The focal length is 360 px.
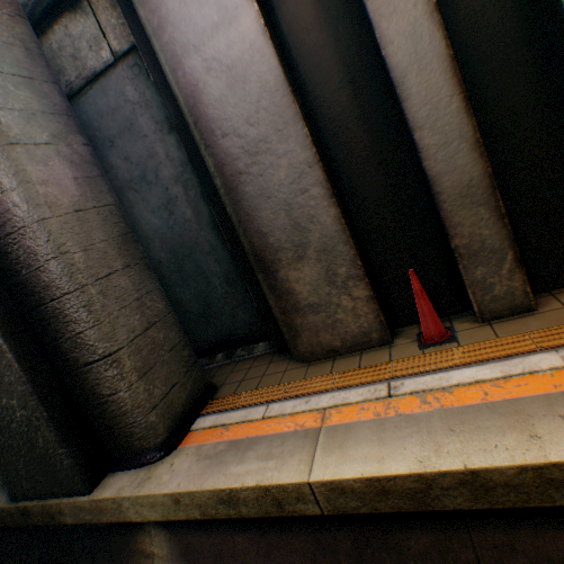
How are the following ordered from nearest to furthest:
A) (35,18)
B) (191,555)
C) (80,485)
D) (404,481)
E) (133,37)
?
(404,481) < (191,555) < (80,485) < (133,37) < (35,18)

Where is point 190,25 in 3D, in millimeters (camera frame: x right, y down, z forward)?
(-1006, -2815, 3791)

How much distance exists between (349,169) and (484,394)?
2.64 metres

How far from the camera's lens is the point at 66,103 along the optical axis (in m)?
4.25

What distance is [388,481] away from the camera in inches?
107

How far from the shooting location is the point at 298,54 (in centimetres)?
396

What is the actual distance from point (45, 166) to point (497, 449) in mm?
4792

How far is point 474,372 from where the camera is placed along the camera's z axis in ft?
11.0

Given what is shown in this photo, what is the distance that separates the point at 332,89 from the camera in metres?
3.99

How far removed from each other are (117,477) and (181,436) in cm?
81

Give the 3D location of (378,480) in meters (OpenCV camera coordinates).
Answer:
(0.69, 1.44, 2.74)

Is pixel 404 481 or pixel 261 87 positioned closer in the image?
pixel 404 481

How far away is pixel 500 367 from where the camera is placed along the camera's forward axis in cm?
328

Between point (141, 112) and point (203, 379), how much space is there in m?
4.04

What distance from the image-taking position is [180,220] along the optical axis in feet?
18.3

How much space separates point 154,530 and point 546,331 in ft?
14.1

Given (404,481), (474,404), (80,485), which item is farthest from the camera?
(80,485)

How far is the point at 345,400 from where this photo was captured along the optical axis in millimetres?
3709

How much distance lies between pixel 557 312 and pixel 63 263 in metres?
4.97

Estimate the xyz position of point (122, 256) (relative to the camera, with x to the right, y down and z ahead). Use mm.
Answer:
(-1999, -327, 4331)

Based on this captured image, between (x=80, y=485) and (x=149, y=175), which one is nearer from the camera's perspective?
(x=80, y=485)

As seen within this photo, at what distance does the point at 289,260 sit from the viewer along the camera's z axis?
4.40m

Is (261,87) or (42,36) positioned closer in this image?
(261,87)
